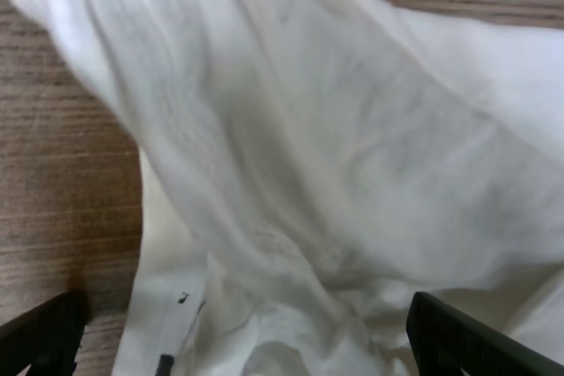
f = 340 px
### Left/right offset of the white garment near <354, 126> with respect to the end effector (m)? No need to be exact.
0.03 meters right

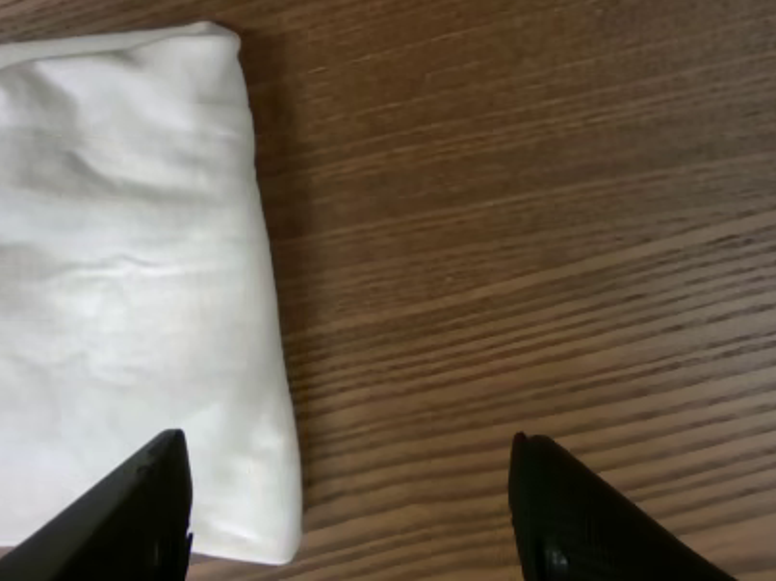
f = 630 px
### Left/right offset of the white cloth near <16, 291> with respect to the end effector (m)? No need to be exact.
0.11 meters left

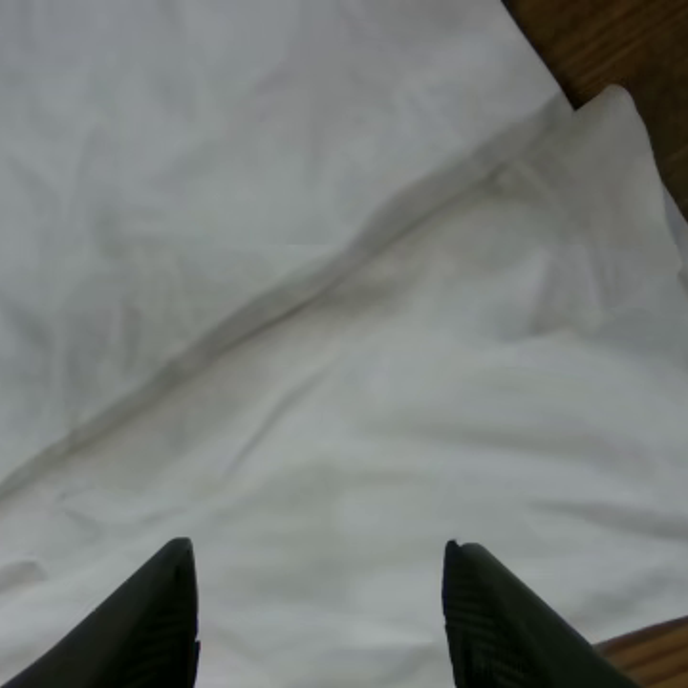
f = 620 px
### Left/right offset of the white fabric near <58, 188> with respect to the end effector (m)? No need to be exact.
0.08 meters left

